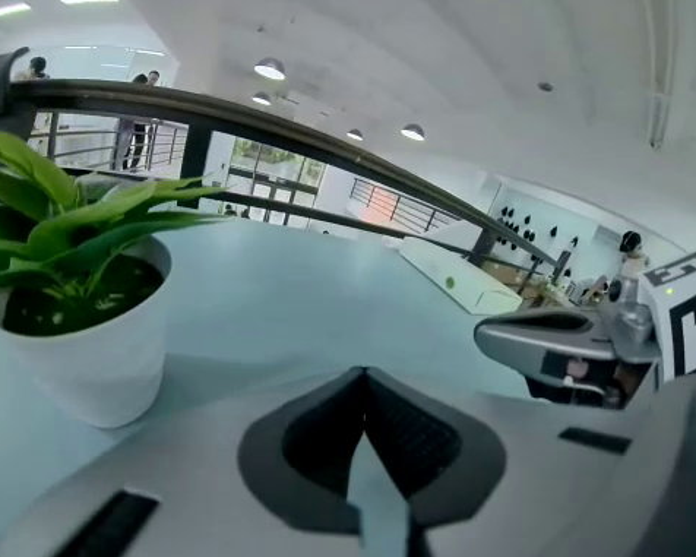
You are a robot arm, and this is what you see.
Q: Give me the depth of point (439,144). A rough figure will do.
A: 446 centimetres
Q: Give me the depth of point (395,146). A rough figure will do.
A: 548 centimetres
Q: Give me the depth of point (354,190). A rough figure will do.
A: 762 centimetres
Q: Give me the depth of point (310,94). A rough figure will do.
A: 490 centimetres
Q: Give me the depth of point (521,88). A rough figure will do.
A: 230 centimetres
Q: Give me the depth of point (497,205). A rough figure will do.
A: 499 centimetres
